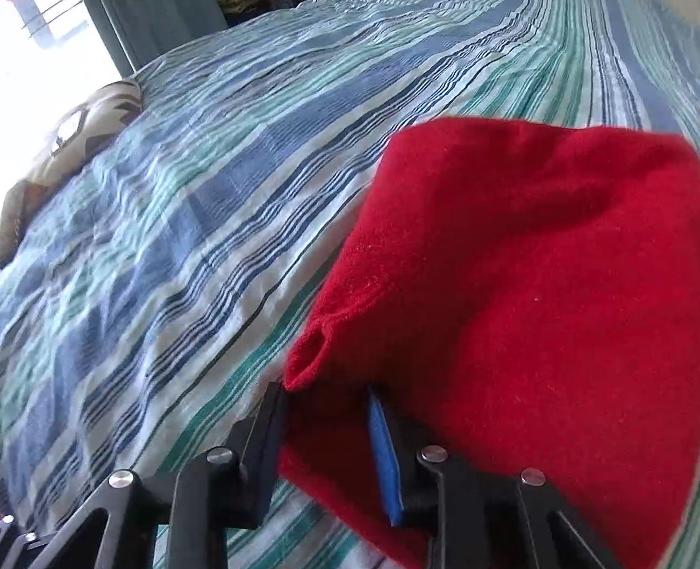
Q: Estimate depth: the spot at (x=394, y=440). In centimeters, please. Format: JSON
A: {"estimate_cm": 7.9}
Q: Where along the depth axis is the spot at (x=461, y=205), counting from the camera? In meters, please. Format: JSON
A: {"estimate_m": 0.122}
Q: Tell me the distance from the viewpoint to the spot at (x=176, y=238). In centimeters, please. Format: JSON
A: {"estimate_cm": 18.7}
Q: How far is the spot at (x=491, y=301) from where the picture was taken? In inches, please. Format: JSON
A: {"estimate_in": 4.5}
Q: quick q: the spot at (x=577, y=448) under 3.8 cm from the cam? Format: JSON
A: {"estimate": false}
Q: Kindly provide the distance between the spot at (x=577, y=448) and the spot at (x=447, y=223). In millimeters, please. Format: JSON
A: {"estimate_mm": 93}
